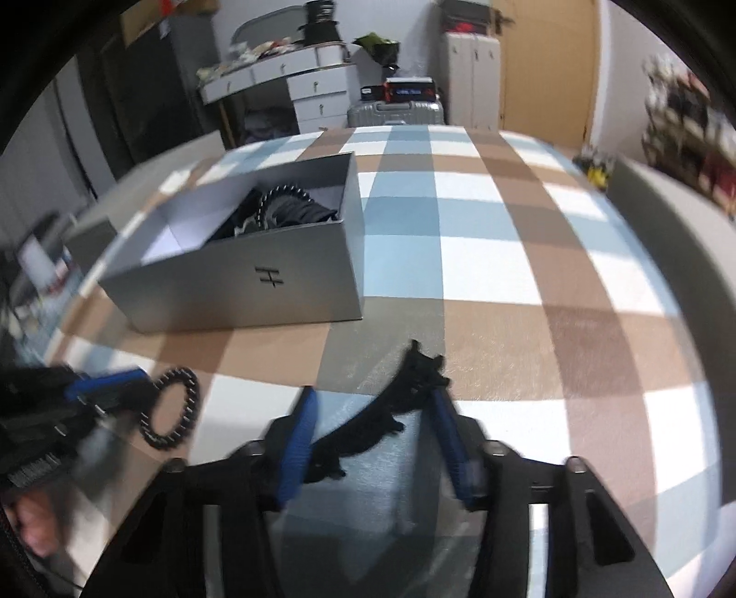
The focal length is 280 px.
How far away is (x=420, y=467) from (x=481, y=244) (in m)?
0.156

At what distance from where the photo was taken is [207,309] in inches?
5.84

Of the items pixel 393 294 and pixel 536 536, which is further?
pixel 393 294

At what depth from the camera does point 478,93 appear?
1.053 meters

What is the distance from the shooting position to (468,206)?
0.225m

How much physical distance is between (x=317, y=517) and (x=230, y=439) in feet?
0.192

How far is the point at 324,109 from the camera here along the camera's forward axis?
1.271 metres

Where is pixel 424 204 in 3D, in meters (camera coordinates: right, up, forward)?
(0.042, 0.101, 0.231)

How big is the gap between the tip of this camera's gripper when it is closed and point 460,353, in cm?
4.7

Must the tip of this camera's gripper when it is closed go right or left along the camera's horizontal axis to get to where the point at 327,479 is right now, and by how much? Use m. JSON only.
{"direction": "left", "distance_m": 0.022}

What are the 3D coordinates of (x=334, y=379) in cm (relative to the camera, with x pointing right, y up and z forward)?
(-2.1, -3.0, 13.8)

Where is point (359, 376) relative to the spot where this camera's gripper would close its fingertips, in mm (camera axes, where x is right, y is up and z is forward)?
(-10, 9, 9)

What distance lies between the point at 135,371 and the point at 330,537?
14.2 cm

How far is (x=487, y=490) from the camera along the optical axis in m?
0.063

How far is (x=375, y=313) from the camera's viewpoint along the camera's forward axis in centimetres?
16.1

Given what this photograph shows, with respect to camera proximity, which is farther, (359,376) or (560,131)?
(560,131)

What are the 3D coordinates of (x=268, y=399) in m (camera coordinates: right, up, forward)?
(-0.055, -0.041, 0.133)

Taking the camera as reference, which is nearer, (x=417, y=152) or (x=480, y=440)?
(x=480, y=440)

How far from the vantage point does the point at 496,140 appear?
35.4cm

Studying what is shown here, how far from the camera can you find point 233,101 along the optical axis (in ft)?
4.584

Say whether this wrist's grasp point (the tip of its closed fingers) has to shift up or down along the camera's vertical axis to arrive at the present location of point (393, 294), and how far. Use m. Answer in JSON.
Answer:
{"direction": "up", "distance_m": 0.052}

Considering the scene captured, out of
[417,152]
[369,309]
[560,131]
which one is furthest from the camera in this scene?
[560,131]

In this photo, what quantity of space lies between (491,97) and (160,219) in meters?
1.605

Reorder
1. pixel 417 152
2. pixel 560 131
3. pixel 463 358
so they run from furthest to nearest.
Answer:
pixel 560 131, pixel 417 152, pixel 463 358

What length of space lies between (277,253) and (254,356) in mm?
64

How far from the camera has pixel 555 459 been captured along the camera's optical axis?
0.326ft

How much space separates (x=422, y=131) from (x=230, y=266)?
1.347ft
